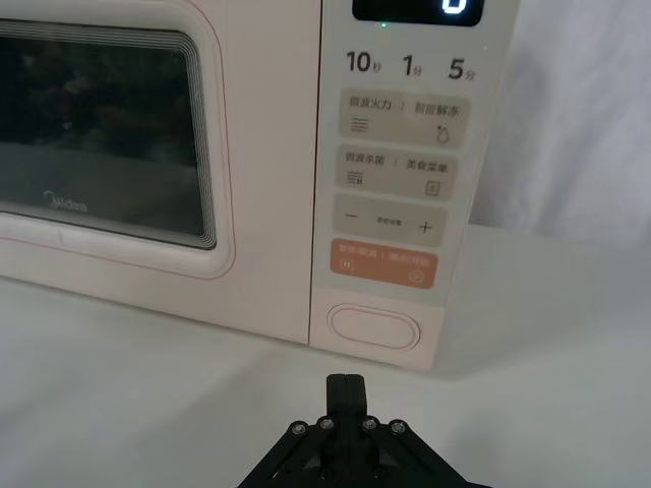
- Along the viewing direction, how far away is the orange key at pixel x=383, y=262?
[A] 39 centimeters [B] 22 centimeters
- [B]
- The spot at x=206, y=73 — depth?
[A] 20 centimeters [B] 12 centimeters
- [A]
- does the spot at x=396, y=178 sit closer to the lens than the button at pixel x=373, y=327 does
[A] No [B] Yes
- [B]
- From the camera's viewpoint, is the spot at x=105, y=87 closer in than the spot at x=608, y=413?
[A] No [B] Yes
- [B]
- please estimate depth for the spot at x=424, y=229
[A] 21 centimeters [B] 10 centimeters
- [A]
